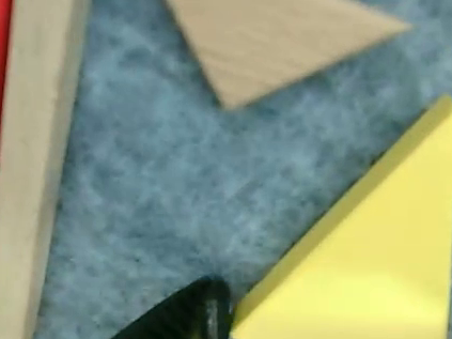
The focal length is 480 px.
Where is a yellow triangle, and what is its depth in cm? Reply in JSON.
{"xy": [351, 311], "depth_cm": 10.4}
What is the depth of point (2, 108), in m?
0.089
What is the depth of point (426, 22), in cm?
8.1
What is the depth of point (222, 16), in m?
0.076
